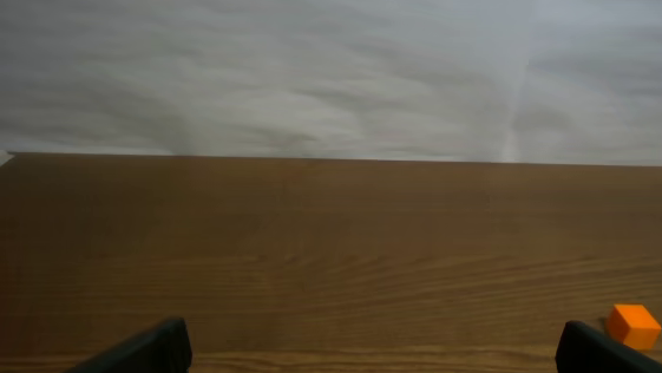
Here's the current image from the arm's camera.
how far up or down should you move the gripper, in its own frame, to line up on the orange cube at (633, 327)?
down 6.0 inches
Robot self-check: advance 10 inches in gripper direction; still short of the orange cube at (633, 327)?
no
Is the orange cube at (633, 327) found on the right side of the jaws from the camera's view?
yes
